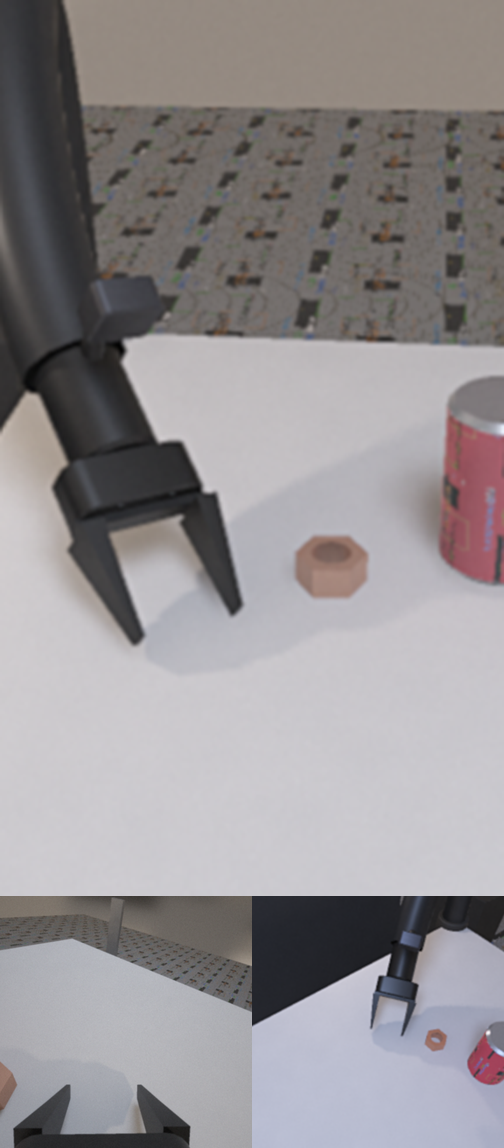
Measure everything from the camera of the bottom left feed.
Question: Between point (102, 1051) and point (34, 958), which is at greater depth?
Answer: Point (34, 958).

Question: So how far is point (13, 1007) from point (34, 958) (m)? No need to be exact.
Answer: Roughly 0.19 m.

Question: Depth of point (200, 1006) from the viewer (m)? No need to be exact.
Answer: Roughly 0.33 m.

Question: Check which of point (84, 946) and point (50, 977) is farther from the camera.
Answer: Point (84, 946).

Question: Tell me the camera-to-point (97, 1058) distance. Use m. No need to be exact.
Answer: Roughly 0.20 m.

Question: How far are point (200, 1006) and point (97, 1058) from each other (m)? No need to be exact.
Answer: Roughly 0.23 m.

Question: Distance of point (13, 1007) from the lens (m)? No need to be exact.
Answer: Roughly 0.24 m.

